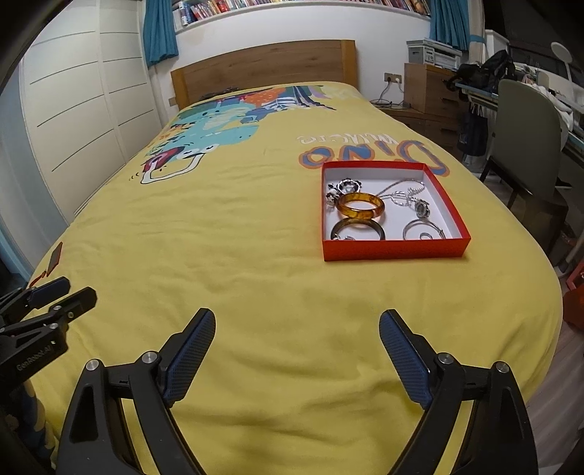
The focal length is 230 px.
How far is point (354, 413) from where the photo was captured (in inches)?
5.75

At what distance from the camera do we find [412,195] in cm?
36.1

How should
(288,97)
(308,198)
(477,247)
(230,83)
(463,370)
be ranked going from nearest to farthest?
1. (463,370)
2. (477,247)
3. (308,198)
4. (288,97)
5. (230,83)

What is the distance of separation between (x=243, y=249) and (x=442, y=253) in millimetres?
272

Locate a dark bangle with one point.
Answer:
(358,230)

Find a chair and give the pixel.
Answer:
[526, 135]

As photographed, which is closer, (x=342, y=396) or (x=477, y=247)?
(x=342, y=396)

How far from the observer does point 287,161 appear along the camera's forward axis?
48.8 cm

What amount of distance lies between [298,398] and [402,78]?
227.7 centimetres

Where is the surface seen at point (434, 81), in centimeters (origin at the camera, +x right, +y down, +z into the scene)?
(102.8, -125.8, 109.0)

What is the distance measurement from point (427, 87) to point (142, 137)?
2329 mm

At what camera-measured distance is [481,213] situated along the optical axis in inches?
12.30

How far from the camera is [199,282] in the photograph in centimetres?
27.6

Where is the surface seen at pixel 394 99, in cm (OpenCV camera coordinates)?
(87.8, -135.9, 157.4)

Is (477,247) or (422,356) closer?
(422,356)

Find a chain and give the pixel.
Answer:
(403, 190)

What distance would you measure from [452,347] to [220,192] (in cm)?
45.5

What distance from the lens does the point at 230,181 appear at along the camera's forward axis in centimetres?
45.6

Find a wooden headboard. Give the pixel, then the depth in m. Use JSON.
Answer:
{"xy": [263, 68], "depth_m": 1.375}

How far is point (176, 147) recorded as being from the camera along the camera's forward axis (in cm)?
76.2

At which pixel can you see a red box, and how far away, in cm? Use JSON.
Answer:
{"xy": [396, 251], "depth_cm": 25.9}

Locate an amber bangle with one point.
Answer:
(360,206)

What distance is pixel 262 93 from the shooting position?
125.5 centimetres
